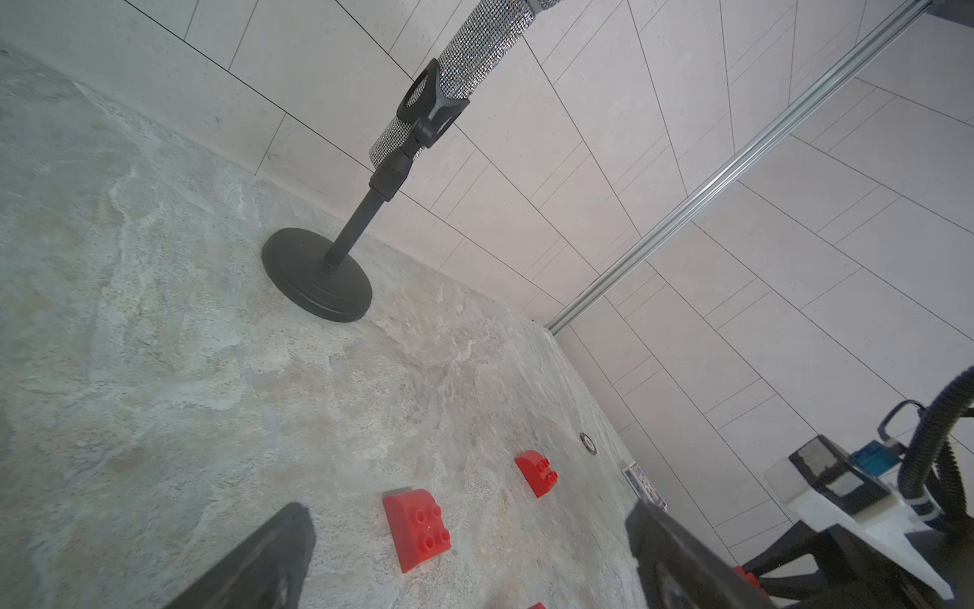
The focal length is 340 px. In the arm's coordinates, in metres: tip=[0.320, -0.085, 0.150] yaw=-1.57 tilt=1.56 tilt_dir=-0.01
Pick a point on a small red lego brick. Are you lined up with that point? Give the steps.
Small red lego brick: pixel (421, 536)
Going straight down, the gripper lands: below the image
Offset right in the image ≈ 0.060 m
Offset up in the image ≈ 0.074 m
Image right, in the arm's axes = (cos(yaw), sin(yaw)) = (cos(-1.57), sin(-1.57)) = (0.001, -1.000)
Image up, in the arm's axes = (-sin(yaw), cos(yaw)) = (1.000, 0.001)
Move = offset right · image right + offset up · image up = 0.060 · (0.001, -1.000) + 0.074 · (1.000, 0.001) = (0.074, -0.060) m
Target = tip + move = (0.320, -0.085) + (0.074, -0.060) = (0.394, -0.145) m
Distance to move = √(0.074² + (-0.060)²) = 0.095 m
Lined up (within 0.02 m)? 0.095 ≥ 0.02, so no
